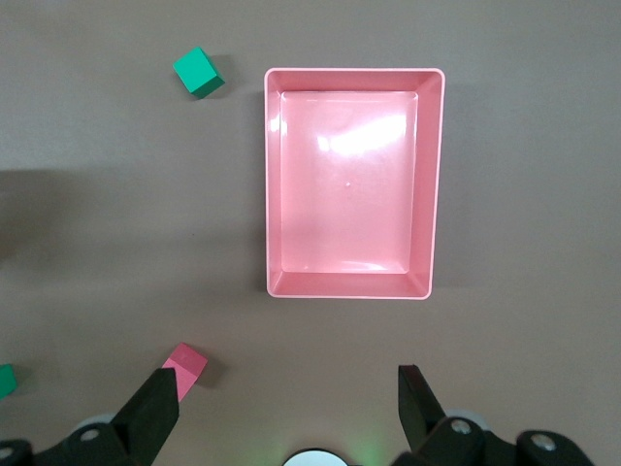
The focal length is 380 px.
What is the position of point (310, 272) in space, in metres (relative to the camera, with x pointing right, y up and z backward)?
(-0.005, -0.065, -0.649)

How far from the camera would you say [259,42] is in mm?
582

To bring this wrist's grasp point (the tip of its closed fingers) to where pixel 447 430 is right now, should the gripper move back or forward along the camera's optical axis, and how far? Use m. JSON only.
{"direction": "back", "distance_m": 0.061}

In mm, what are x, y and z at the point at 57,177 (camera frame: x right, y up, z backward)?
(-433, 97, -631)

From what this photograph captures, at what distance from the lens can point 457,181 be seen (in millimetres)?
613

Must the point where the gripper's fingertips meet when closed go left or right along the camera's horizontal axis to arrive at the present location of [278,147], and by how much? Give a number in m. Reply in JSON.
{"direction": "left", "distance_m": 0.043}

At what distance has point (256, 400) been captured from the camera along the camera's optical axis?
70.1 centimetres

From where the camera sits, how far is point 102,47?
589 mm

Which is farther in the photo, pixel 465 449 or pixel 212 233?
pixel 212 233

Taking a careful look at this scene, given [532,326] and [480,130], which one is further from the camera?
[532,326]

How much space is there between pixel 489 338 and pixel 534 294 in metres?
0.108

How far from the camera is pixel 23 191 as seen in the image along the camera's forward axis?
0.637 metres

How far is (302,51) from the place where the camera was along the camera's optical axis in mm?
583

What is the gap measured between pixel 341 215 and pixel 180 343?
0.373 m

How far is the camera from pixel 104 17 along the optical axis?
58.1 cm

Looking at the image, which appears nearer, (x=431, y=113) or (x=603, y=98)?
(x=431, y=113)

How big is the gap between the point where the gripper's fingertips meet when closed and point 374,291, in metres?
0.419

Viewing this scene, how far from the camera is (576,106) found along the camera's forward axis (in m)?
0.585

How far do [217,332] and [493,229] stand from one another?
0.512m

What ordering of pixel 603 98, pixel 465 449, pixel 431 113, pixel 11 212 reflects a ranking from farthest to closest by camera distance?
pixel 11 212 > pixel 603 98 > pixel 431 113 > pixel 465 449

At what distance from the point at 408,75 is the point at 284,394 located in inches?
22.78

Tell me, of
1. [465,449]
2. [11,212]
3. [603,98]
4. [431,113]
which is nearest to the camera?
[465,449]

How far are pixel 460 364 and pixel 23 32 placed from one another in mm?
914

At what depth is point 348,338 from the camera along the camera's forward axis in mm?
672

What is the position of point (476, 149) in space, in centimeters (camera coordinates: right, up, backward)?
(26.4, 13.8, -60.2)

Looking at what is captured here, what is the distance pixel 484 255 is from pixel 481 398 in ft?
0.891

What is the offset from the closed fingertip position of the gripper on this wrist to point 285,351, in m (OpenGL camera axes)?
(-0.038, -0.153, -0.517)
